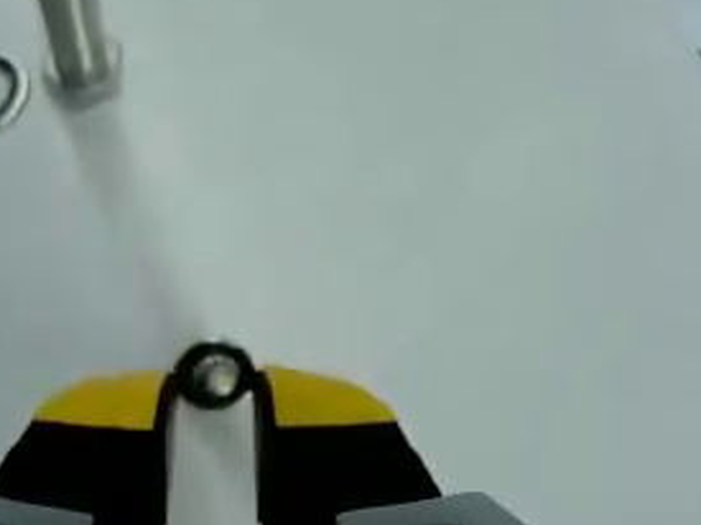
depth excess of the spot at (536, 266) over the small washer at pixel (215, 375) = 93 millimetres.
farther from lens, the spot at (128, 238) or the spot at (322, 77) = The spot at (322, 77).
distance between the small washer at pixel (215, 375) and the spot at (539, 174) = 174 millimetres.
depth of the spot at (401, 75) = 228 millimetres.
direct distance the spot at (620, 263)–the spot at (322, 77) = 170 millimetres.
the spot at (539, 174) range from camera = 240 millimetres.
the spot at (620, 263) depth from viewpoint = 245 millimetres.
line length the spot at (536, 266) to the spot at (421, 136) = 76 millimetres.
